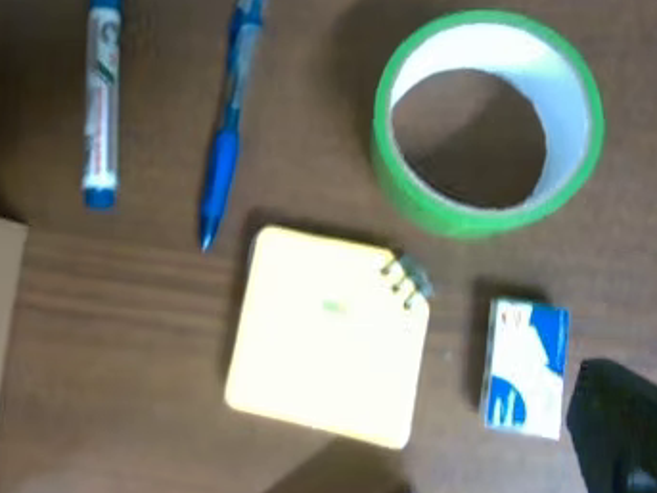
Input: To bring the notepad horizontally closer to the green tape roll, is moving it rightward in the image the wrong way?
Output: no
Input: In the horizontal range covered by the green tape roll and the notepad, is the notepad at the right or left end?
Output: left
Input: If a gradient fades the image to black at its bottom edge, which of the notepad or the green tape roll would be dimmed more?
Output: the notepad
